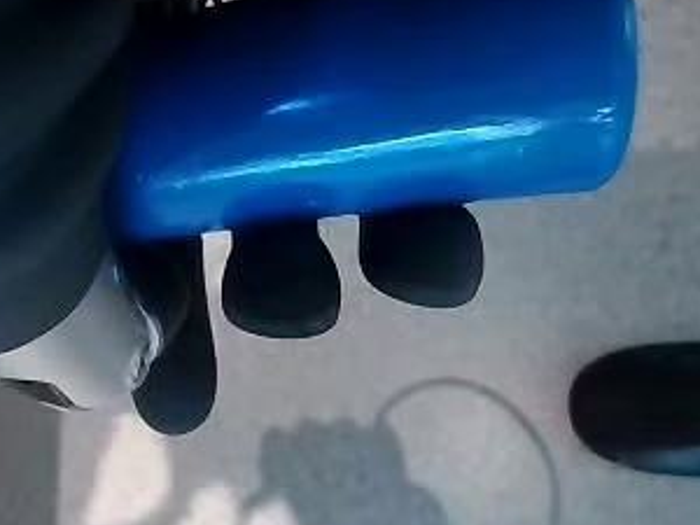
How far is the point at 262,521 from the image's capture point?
0.416 m

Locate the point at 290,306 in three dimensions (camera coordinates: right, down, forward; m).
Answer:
(-0.010, 0.007, 0.125)

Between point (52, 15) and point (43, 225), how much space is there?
20mm

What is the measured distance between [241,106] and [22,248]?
3.5cm

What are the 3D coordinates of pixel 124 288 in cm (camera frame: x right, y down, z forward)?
(-3.1, 0.3, 9.7)

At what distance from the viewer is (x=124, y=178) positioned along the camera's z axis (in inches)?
3.78

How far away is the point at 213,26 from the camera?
3.81 inches

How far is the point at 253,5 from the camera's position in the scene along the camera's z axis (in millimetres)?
98

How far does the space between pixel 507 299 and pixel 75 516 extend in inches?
11.42

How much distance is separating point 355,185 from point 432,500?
357 mm

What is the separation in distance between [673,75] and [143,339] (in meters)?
0.459

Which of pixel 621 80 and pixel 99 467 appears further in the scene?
pixel 99 467

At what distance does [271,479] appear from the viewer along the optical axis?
0.424 meters

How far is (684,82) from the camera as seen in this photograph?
491mm

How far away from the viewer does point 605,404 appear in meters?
0.425

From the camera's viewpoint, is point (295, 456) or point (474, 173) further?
point (295, 456)

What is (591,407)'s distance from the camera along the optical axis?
0.427 m

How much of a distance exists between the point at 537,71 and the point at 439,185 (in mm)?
16

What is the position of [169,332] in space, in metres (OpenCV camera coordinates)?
(-0.027, 0.010, 0.109)

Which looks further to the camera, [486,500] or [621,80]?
[486,500]

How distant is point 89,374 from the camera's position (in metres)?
0.095
